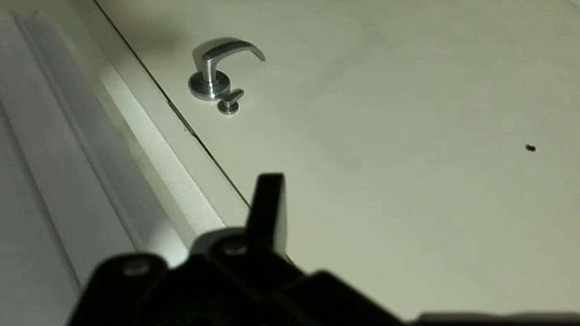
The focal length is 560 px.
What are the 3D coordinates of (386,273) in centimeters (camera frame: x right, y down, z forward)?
(13.2, 15.1, 75.9)

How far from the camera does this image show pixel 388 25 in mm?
1161

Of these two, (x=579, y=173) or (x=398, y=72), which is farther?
(x=398, y=72)

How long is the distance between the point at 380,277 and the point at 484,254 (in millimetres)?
161

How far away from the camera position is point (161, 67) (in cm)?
102.5

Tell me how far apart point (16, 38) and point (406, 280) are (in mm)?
552

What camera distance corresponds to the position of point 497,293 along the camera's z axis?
0.74 metres

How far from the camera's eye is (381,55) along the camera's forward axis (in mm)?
1085

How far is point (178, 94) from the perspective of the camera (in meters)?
0.98

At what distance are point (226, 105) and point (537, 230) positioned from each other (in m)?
0.54

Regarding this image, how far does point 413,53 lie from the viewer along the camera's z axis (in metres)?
1.09

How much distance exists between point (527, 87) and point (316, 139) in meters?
0.45

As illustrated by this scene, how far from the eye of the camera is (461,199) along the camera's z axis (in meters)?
0.85

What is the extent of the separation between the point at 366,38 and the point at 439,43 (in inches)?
6.10

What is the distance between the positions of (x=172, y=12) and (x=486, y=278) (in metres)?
0.79

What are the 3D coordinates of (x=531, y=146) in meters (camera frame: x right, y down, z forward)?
(0.418, -0.028, 0.935)

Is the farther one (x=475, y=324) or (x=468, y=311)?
(x=468, y=311)

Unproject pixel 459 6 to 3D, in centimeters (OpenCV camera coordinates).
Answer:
(38.6, -35.7, 122.6)

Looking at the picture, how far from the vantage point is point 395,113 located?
97.4 cm

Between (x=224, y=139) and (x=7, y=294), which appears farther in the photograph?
(x=224, y=139)

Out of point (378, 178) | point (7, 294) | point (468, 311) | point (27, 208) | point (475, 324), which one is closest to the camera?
point (475, 324)

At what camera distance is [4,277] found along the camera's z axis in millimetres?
270

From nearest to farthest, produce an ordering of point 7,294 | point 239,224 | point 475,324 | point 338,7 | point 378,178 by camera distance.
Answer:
point 475,324, point 7,294, point 239,224, point 378,178, point 338,7
